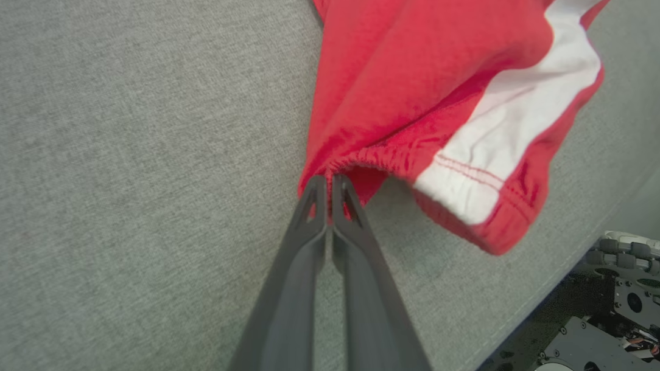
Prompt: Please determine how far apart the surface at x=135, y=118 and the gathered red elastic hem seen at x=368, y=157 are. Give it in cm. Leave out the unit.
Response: 10.0

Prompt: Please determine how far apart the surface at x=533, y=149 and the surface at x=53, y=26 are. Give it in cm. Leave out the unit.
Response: 20.9

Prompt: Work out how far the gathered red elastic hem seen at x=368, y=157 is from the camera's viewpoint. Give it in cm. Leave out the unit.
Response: 9.7

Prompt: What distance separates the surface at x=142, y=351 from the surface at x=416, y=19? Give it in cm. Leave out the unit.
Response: 15.3

